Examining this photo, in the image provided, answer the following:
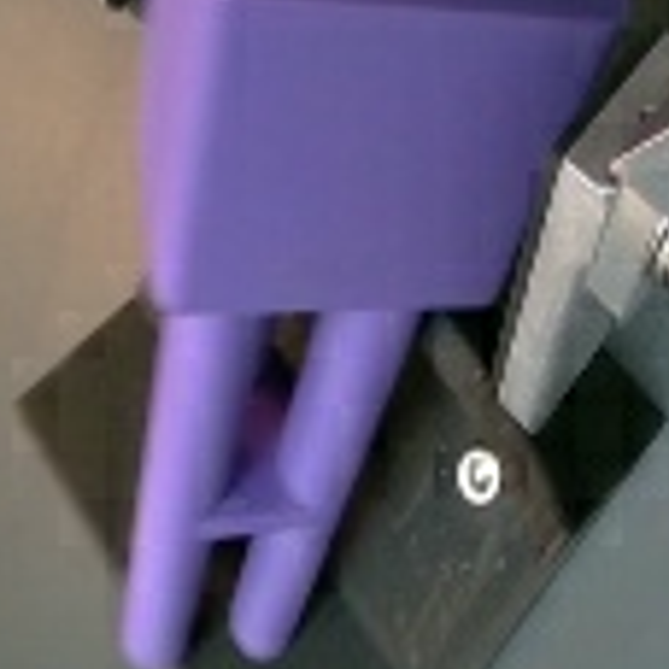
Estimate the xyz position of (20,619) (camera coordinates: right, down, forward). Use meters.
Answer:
(-0.105, 0.072, 0.301)

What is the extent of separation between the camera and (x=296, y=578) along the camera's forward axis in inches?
7.73

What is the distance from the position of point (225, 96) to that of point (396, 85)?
20mm

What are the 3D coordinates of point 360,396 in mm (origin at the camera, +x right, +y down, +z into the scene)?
(4, 8, 158)

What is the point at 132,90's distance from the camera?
0.262m

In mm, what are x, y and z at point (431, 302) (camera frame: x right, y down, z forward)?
(14, -4, 135)

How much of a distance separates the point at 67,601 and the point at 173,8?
22.1cm

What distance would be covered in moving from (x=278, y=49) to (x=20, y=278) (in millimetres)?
214

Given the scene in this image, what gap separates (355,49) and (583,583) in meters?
0.137

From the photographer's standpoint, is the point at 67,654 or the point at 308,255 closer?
the point at 308,255

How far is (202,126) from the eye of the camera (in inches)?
4.03

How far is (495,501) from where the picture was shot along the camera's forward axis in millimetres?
211

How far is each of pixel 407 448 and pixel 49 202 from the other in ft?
0.435

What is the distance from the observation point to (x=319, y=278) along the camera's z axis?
0.410ft

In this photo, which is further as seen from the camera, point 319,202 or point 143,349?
point 143,349

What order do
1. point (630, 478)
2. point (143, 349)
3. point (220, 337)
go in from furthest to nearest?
point (143, 349)
point (630, 478)
point (220, 337)

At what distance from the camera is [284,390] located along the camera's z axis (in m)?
0.192

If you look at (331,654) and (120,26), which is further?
(120,26)

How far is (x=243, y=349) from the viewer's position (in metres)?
0.142

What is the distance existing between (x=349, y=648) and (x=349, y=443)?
0.075m

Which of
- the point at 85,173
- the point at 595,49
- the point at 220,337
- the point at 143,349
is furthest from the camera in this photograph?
the point at 85,173

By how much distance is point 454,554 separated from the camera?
8.53 inches

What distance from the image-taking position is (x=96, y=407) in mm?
243
